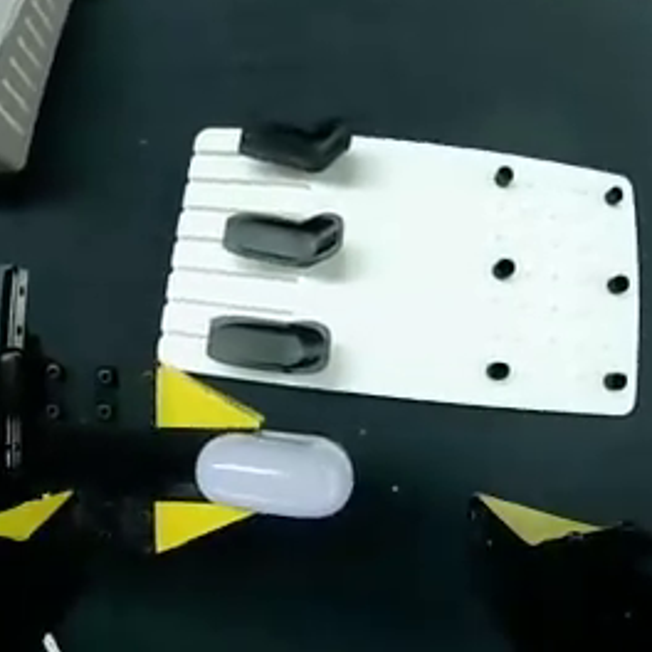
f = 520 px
> How far does the camera sit from the board at (465, 285), in centimetres?
29.6 cm
> Give me the longest visible dimension of the case at (272, 477). Report lengths in centimetres.
4.9 cm
> What is the depth value of the case at (272, 477), in centimetres?
15.0 cm
